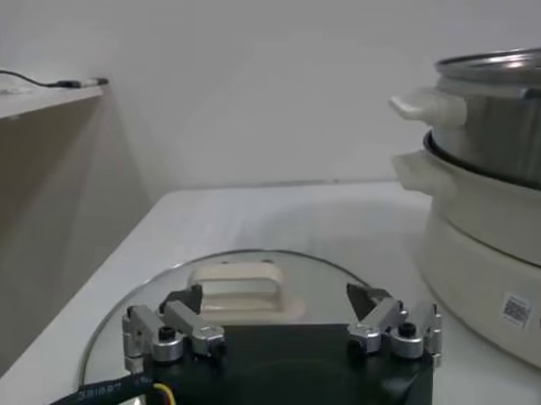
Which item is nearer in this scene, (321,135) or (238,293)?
(238,293)

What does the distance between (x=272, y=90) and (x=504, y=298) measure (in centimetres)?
48.0

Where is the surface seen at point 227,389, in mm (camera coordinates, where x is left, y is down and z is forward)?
(15, 66, 126)

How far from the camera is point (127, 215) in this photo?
0.754 m

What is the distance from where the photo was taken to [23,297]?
863mm

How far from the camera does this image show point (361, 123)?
644 millimetres

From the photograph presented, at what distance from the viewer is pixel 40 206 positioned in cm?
76.2

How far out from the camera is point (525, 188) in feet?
0.786

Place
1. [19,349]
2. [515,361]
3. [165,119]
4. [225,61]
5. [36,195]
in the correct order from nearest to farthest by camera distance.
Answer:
[515,361], [225,61], [165,119], [36,195], [19,349]

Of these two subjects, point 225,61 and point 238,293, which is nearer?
point 238,293

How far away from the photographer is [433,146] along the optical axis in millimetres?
336

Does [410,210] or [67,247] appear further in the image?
[67,247]

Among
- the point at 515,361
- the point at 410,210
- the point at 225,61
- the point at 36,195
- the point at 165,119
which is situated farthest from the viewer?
the point at 36,195

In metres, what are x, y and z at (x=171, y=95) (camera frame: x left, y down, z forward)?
(0.182, -0.196, 0.656)

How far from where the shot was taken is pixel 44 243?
79.6cm

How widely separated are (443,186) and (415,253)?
0.168m

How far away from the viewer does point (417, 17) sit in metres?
0.570

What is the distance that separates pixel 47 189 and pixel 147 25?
402mm

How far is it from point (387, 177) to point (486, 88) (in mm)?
430

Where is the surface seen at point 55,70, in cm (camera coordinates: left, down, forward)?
(40.2, -24.6, 65.9)

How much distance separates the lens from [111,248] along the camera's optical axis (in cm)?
78.6

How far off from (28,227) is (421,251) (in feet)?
2.628

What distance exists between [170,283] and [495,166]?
34.6 cm
